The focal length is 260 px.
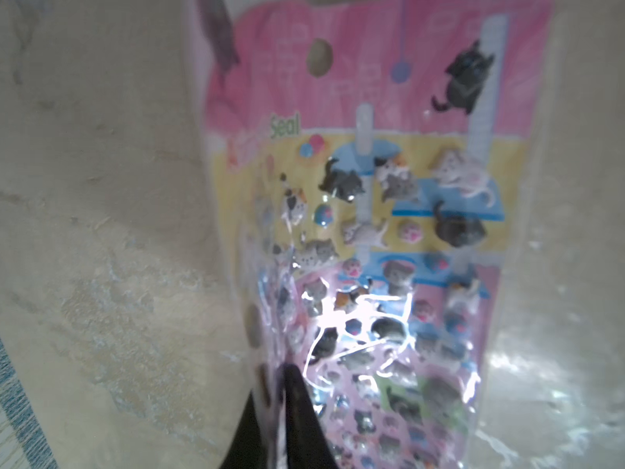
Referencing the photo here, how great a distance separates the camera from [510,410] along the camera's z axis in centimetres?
10.1

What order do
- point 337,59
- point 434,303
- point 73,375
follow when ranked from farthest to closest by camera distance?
point 73,375
point 434,303
point 337,59

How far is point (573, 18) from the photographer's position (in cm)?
6.1

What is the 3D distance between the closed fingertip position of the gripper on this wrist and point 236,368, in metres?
0.03

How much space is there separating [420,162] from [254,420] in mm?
74

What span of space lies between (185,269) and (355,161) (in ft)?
0.25

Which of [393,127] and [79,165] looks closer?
[393,127]

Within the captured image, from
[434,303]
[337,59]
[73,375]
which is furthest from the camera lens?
[73,375]

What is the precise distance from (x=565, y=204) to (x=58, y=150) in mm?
166

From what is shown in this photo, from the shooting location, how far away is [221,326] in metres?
0.11

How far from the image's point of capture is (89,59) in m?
0.08

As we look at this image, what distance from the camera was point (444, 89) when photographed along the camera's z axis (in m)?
0.07

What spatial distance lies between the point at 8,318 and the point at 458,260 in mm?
239

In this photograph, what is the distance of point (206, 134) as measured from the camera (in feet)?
0.26

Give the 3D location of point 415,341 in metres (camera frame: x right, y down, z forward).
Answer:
(0.034, 0.033, 0.094)

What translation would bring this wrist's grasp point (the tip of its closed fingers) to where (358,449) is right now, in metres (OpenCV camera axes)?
(0.031, 0.038, 0.022)

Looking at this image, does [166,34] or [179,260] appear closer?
[166,34]

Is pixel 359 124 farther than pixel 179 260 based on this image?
No

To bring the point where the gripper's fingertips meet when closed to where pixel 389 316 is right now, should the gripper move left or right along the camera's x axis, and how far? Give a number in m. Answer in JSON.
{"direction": "right", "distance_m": 0.037}

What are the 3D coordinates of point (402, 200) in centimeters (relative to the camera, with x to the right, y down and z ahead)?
(2.5, -0.9, 7.7)

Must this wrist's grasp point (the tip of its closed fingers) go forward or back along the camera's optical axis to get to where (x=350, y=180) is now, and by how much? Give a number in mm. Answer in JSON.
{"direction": "back", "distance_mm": 19}

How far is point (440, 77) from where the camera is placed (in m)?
0.07

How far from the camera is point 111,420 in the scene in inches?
6.32

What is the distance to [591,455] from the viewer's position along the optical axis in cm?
10.3

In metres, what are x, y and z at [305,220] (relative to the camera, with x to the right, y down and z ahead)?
(-0.003, -0.004, 0.082)

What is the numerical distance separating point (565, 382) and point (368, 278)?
0.07 m

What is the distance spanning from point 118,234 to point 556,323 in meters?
0.15
